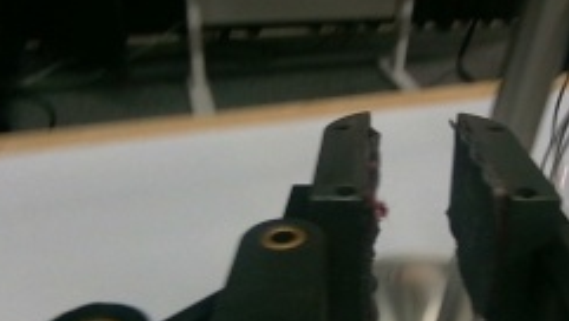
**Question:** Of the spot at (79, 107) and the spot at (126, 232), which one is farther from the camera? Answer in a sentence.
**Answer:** My answer is the spot at (79, 107).

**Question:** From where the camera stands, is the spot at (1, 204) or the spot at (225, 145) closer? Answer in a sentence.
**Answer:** That's the spot at (1, 204).

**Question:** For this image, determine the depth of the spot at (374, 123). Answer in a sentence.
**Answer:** The camera is 45.8 cm from the spot at (374, 123).

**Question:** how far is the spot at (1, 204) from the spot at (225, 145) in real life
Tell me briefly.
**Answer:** Straight line: 15.2 cm.

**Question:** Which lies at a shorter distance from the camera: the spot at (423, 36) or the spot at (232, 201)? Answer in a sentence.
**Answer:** The spot at (232, 201) is nearer.

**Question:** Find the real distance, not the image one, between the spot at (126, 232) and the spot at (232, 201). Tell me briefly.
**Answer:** Roughly 6.9 cm in a straight line.

